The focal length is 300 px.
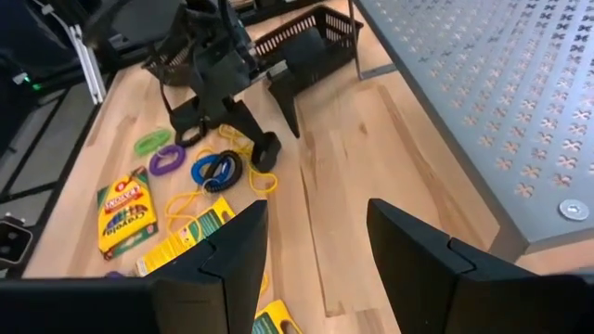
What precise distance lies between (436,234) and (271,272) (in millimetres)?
233

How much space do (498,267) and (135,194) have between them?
1.334 feet

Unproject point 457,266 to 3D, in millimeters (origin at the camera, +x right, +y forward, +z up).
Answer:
(33, 62, -21)

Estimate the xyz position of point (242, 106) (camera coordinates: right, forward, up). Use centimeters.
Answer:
(-6.1, 35.2, 6.9)

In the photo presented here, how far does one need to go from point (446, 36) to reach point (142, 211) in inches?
14.25

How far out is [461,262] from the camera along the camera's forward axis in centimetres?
6.4

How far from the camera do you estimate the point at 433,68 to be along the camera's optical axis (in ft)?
0.66

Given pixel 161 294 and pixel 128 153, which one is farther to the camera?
pixel 128 153

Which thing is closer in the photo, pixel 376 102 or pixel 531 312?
pixel 531 312

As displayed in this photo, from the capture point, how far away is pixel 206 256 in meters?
0.07

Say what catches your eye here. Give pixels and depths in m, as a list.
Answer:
- perforated stand (483, 102): 0.173 m

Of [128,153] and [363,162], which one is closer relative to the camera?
[363,162]

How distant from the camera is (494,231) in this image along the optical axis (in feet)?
0.84

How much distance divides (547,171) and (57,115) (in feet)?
9.98

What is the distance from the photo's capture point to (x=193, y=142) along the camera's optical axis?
1.411ft

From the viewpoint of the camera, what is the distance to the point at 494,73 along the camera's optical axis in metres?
0.19

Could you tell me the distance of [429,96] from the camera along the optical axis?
0.19 m

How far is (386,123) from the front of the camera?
14.20 inches
